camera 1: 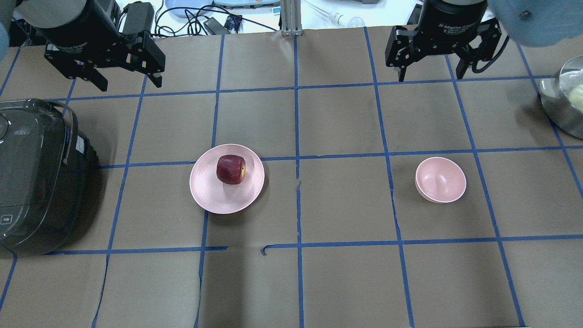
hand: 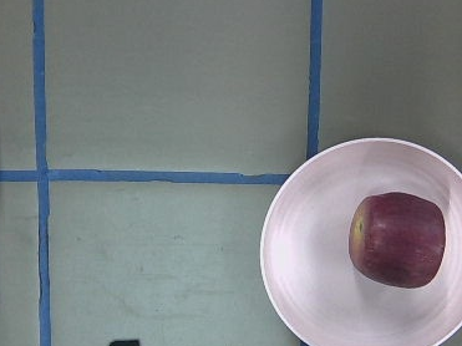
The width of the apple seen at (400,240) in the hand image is 8 centimetres.
